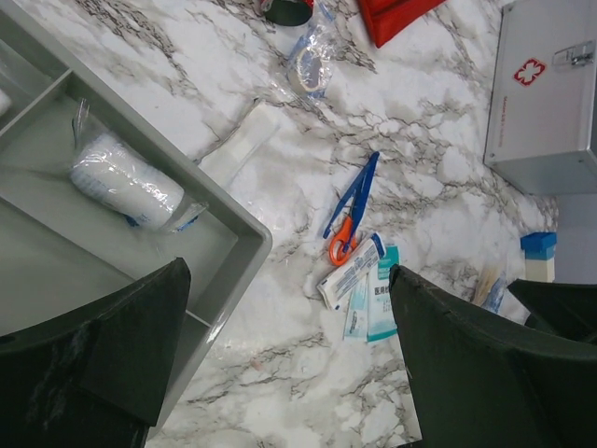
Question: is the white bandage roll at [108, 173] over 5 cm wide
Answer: No.

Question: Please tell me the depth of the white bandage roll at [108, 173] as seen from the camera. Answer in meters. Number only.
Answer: 0.188

